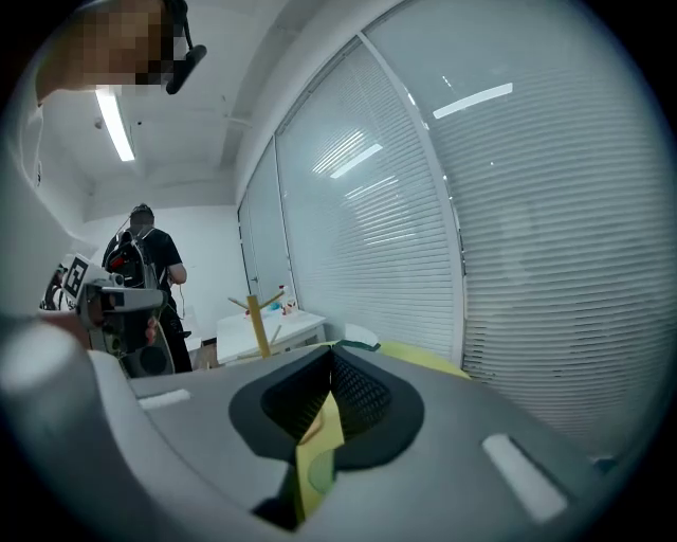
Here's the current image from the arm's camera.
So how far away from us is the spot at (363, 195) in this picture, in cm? Around 66.0 cm.
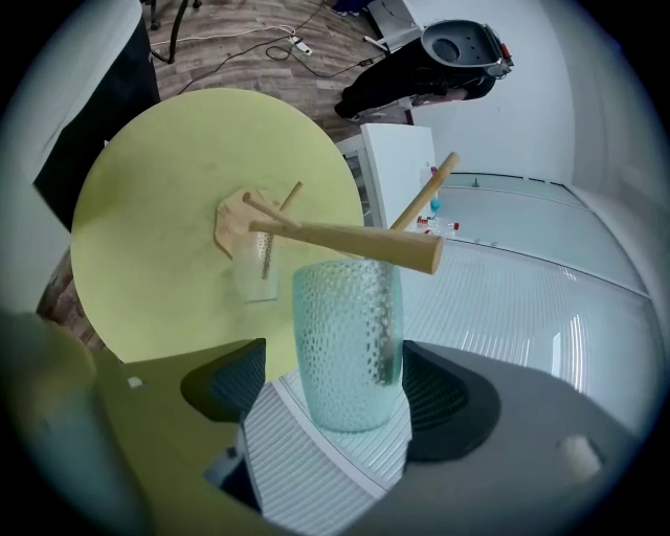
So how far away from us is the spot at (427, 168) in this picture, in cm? Around 71.5 cm.
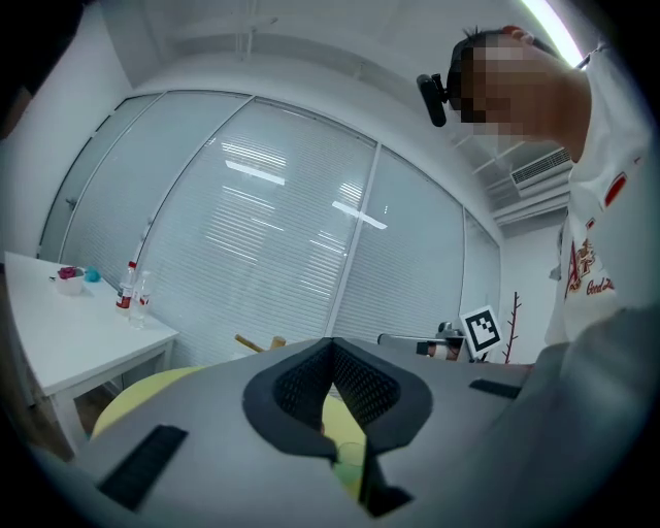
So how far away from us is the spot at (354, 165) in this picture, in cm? Around 94.5 cm.
